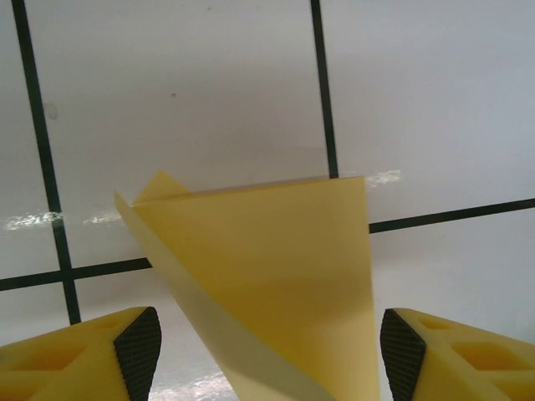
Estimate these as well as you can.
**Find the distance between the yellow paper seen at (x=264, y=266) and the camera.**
approx. 0.118 m

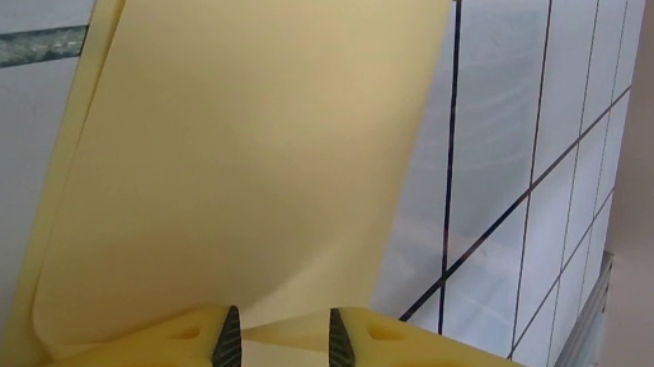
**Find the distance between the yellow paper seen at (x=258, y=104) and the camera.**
approx. 0.095 m

